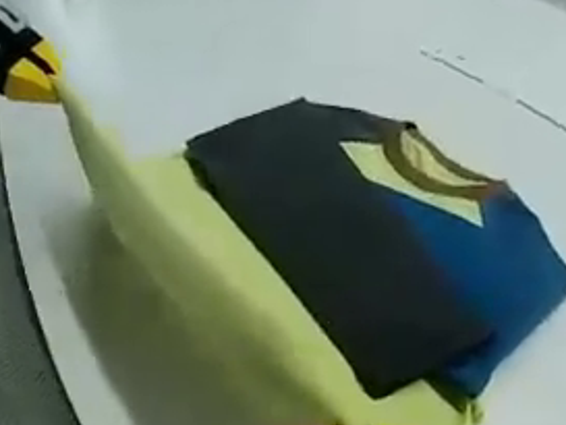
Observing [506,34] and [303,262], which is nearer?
[303,262]

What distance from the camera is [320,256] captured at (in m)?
0.314

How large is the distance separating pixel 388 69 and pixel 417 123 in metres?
0.134

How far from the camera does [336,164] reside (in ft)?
1.281

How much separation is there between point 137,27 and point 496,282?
2.343 feet

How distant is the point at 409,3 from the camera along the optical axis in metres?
0.774

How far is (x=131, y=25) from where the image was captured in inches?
28.81

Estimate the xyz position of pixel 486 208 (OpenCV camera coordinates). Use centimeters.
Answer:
(17.3, -0.4, 34.6)

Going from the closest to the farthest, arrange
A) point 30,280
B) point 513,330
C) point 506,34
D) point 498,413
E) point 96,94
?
point 498,413 → point 513,330 → point 30,280 → point 96,94 → point 506,34

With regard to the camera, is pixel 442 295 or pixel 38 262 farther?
pixel 38 262

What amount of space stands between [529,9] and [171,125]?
83.9cm

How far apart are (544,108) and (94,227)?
0.531 metres

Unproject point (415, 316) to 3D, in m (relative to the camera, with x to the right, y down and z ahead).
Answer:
(0.085, 0.068, 0.270)

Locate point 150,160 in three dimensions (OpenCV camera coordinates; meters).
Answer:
(-0.132, -0.051, 0.419)

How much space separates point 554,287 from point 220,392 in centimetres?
25.0

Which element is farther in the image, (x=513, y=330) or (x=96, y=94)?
(x=96, y=94)

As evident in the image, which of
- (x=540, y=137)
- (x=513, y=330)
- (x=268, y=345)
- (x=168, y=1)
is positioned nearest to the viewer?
(x=268, y=345)

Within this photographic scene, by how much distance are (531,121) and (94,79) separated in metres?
0.589

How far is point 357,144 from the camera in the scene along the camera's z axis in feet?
1.359

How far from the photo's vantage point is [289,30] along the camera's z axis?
0.657 meters

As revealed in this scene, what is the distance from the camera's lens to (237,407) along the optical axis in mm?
244

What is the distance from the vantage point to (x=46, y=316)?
0.968 ft

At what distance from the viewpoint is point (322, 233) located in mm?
330
